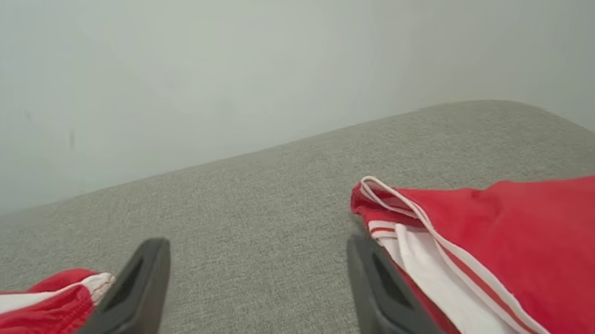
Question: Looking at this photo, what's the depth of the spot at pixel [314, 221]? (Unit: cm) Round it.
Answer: 27 cm.

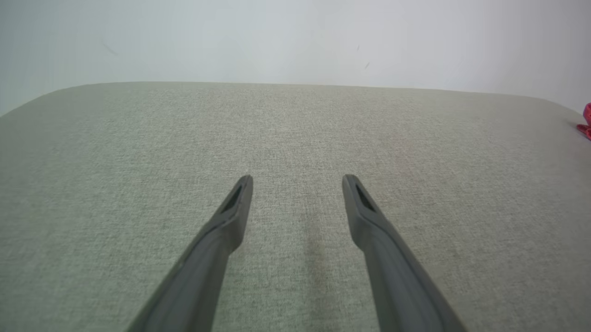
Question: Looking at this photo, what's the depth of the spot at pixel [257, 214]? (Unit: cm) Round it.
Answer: 16 cm.

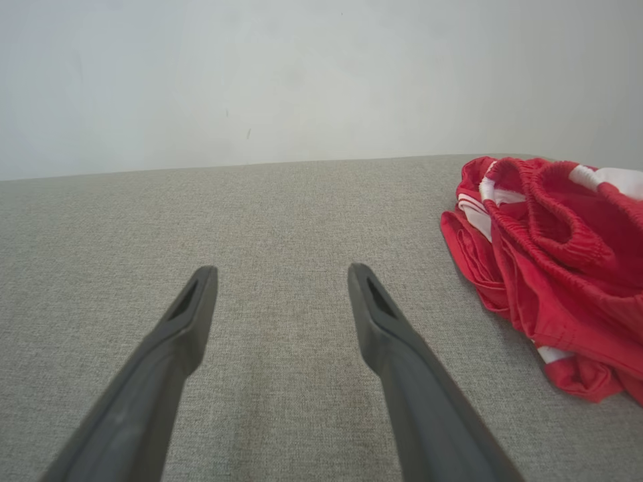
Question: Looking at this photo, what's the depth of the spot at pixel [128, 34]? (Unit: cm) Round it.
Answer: 48 cm.

